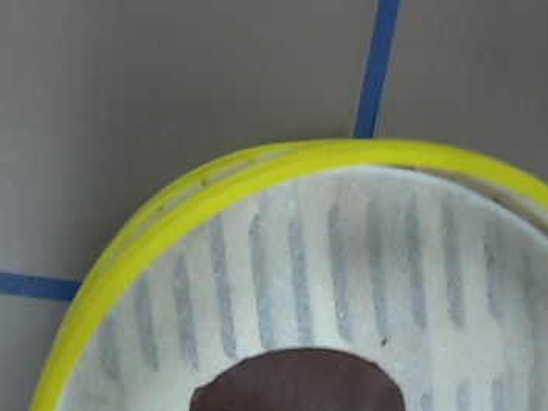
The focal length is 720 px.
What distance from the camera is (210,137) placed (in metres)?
0.331

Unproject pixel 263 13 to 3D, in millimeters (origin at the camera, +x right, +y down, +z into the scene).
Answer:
(-5, -87, 330)

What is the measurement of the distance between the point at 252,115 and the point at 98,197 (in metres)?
0.080

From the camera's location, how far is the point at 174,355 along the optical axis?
0.249 m

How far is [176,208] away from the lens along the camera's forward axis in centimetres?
21.4

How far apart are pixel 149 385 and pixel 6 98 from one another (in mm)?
150

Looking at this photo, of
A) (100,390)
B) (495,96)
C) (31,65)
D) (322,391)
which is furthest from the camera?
(495,96)

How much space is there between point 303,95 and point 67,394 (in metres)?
0.175

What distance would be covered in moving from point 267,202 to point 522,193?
0.082 meters

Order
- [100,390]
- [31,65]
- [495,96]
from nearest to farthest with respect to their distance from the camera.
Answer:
[100,390] < [31,65] < [495,96]

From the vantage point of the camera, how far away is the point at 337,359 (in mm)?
140

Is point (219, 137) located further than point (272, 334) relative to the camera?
Yes

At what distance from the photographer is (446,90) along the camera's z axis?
344mm

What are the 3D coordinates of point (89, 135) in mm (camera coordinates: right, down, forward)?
(-83, -31, 323)

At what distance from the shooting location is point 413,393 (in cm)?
26.4

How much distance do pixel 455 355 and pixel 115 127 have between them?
0.577 ft

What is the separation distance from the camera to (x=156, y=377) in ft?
0.814

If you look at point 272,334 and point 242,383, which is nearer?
point 242,383

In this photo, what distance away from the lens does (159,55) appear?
0.325m

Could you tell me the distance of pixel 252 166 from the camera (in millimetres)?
218

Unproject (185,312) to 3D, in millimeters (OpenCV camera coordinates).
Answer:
(-31, 37, 248)

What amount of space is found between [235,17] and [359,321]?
153mm

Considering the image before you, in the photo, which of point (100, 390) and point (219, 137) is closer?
point (100, 390)
